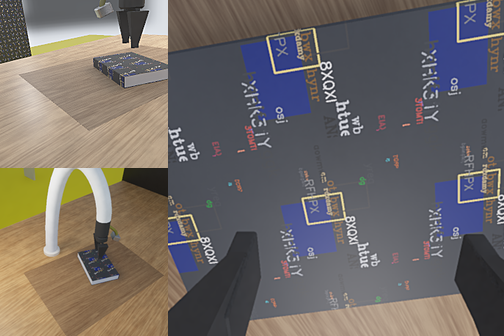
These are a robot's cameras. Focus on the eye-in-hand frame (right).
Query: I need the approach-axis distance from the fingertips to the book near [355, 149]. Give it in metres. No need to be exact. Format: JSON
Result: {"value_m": 0.05}
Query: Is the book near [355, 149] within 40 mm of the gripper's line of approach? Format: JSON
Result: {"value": true}
